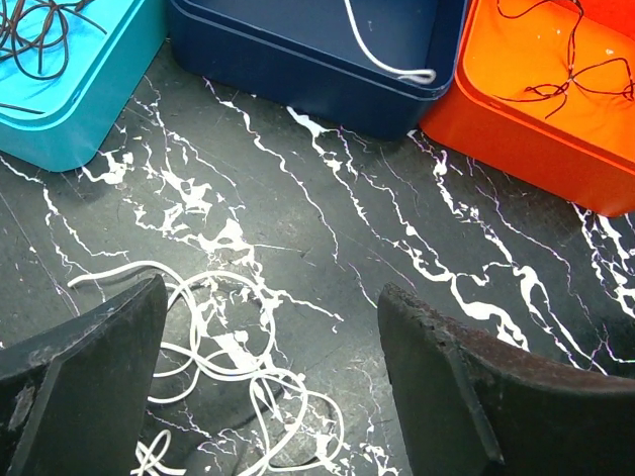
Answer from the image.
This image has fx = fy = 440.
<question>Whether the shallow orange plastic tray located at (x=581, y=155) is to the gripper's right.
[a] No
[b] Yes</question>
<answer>[b]</answer>
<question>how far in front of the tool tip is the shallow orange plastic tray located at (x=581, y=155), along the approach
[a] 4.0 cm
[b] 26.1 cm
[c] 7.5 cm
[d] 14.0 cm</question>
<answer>[d]</answer>
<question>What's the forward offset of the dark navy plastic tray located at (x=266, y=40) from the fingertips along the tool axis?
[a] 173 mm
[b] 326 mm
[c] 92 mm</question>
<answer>[a]</answer>
